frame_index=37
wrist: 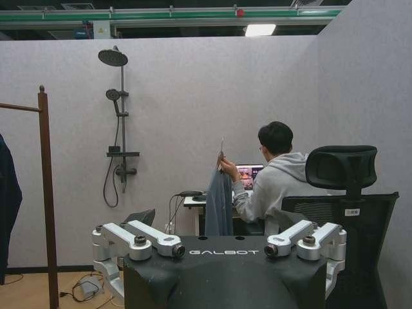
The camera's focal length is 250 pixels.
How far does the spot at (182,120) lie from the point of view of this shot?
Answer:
Looks like 2.35 metres.
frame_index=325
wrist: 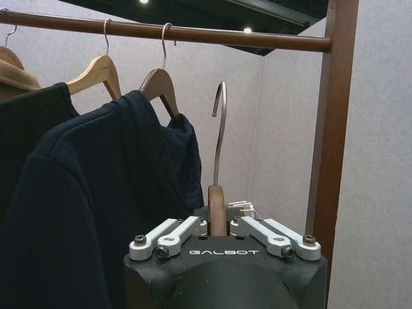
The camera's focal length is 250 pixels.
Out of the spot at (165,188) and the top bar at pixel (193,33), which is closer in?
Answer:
That would be the spot at (165,188).
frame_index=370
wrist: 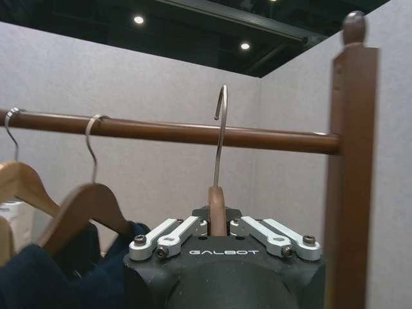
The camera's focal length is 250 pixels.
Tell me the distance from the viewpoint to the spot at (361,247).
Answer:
The camera is 0.26 metres from the spot at (361,247).
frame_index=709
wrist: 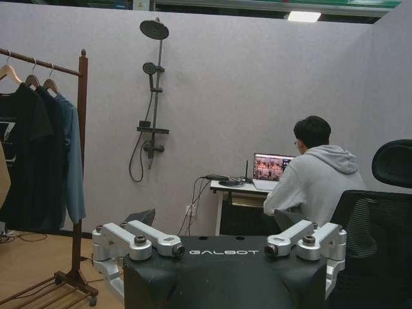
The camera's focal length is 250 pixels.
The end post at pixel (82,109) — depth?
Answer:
1.53 metres or so.
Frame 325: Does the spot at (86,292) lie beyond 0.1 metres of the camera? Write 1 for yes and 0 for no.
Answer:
1
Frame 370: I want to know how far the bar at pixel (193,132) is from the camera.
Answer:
It's 0.29 metres away.
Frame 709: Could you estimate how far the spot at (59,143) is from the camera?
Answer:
That's 1.18 metres.
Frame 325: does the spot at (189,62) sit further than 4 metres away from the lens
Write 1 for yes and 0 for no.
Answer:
0
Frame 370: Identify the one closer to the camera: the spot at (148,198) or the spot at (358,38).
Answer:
The nearer one is the spot at (358,38).
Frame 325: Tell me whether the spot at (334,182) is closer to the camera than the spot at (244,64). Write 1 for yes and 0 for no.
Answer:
1
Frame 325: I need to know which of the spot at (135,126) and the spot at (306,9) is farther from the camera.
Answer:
It would be the spot at (306,9).
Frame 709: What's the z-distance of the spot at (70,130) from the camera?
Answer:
Depth: 1.25 metres.
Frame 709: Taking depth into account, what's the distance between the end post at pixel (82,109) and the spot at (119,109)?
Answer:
Somewhere around 0.83 metres.
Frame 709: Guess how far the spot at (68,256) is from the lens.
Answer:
Approximately 2.08 metres.
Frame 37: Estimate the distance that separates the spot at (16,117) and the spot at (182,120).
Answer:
About 1.56 metres, straight-line.
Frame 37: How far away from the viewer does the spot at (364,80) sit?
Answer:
Estimated at 1.67 metres.
